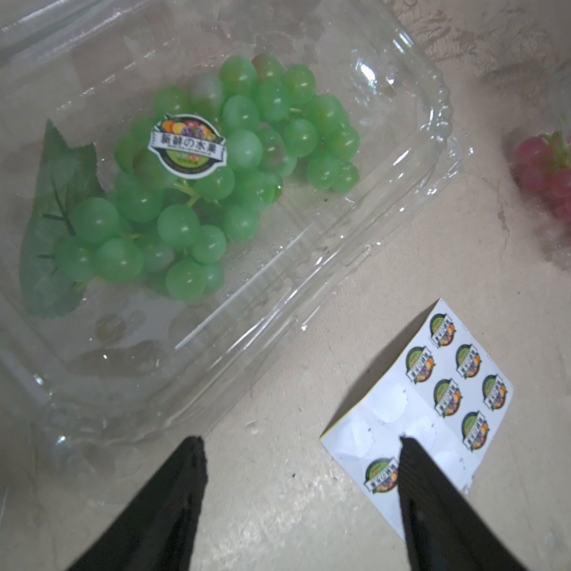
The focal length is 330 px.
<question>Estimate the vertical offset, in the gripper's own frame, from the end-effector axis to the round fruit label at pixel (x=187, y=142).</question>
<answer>Up 74 mm.</answer>
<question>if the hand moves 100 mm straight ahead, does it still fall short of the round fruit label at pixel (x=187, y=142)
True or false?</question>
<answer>False.</answer>
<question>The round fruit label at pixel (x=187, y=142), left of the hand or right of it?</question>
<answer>Left.</answer>
